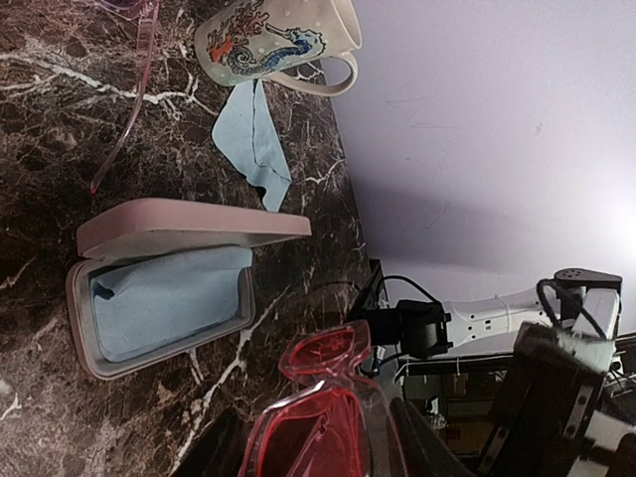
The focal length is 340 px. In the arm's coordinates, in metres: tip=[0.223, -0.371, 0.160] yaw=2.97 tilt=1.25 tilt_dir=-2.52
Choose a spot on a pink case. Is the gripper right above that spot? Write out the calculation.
Pink case: pixel (142, 229)
Spot straight below the gripper: (317, 420)
Error right in the image ≈ -0.019 m
Error up in the image ≈ 0.067 m
Image right, in the arm's axes = (cos(yaw), sin(yaw)) = (cos(2.97), sin(2.97)) = (-0.985, 0.171)
Image up, in the arm's axes = (-sin(yaw), cos(yaw)) = (-0.171, -0.985)
Move = error right · image right + error up · image up = -0.019 · (-0.985, 0.171) + 0.067 · (-0.171, -0.985) = (0.007, -0.069) m
New position = tip + move = (0.223, -0.371) + (0.007, -0.069) = (0.230, -0.440) m
Distance to move = √(0.007² + (-0.069)²) = 0.069 m
Lined up (within 0.02 m)? 0.069 ≥ 0.02, so no
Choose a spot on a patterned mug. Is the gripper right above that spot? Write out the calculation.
Patterned mug: pixel (256, 39)
Spot straight below the gripper: (317, 420)
Error right in the image ≈ 0.053 m (measured in the arm's xy plane; from this camera angle, the point appears left of the landing spot)
Error up in the image ≈ 0.262 m
Image right, in the arm's axes = (cos(yaw), sin(yaw)) = (cos(2.97), sin(2.97)) = (-0.985, 0.171)
Image up, in the arm's axes = (-sin(yaw), cos(yaw)) = (-0.171, -0.985)
Move = error right · image right + error up · image up = 0.053 · (-0.985, 0.171) + 0.262 · (-0.171, -0.985) = (-0.097, -0.249) m
New position = tip + move = (0.223, -0.371) + (-0.097, -0.249) = (0.126, -0.620) m
Distance to move = √((-0.097)² + (-0.249)²) = 0.267 m
Lined up (within 0.02 m)? 0.267 ≥ 0.02, so no
